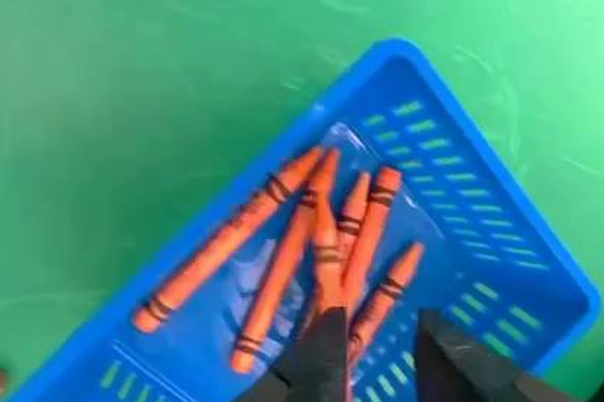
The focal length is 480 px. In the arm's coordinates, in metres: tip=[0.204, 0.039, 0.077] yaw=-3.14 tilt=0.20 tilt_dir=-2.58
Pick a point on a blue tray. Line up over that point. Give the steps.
Blue tray: pixel (524, 272)
Where the gripper would land: (341, 254)
Error right in the image ≈ 0.063 m
Error up in the image ≈ -0.003 m
Image right, in the arm's axes = (cos(yaw), sin(yaw)) = (cos(-3.14), sin(-3.14)) = (-1.000, -0.002)
Image up, in the arm's axes = (-sin(yaw), cos(yaw)) = (0.002, -1.000)
Move = error right × image right + error up × image up = 0.063 × (-1.000, -0.002) + (-0.003) × (0.002, -1.000) = (-0.063, 0.003) m
New position = tip + move = (0.204, 0.039) + (-0.063, 0.003) = (0.141, 0.042) m
Distance to move = √((-0.063)² + 0.003²) = 0.063 m
Already lined up (within 0.02 m)? 0.063 ≥ 0.02, so no
